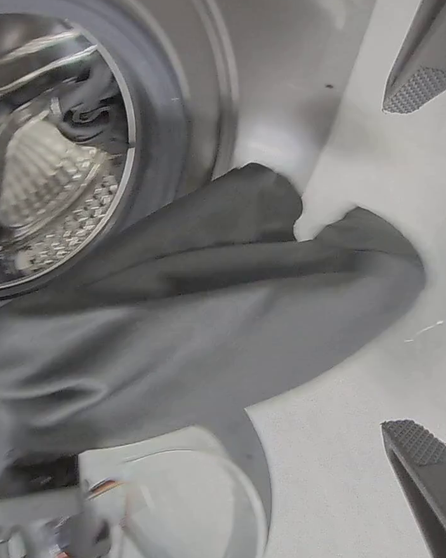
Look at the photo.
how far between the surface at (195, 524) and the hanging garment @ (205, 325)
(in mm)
about 397 millimetres

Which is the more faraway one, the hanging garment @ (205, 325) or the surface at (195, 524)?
the surface at (195, 524)

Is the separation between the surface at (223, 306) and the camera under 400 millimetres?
yes

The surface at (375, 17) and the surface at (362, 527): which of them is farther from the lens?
the surface at (362, 527)

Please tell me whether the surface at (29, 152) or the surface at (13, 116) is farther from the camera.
the surface at (29, 152)

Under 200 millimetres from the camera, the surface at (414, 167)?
no

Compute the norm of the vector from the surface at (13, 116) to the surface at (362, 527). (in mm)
about 1178 millimetres

